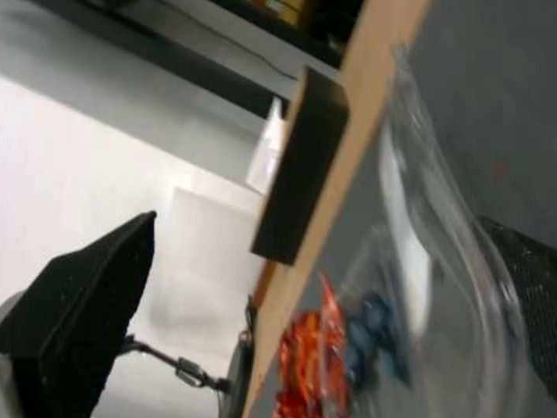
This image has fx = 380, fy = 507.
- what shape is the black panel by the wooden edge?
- rectangular
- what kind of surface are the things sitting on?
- a dark grey surface with a wooden edge
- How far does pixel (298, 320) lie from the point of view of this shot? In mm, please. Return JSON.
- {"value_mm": 462}
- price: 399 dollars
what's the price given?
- 399 dollars
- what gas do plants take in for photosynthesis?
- carbon dioxide
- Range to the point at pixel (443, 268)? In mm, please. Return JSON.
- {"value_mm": 257}
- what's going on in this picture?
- it's a tilted, blurry view from a gripper over a dark grey tabletop, with a clear plastic container or bag, something shiny and red-orange, and some dark blue pieces near the bottom.
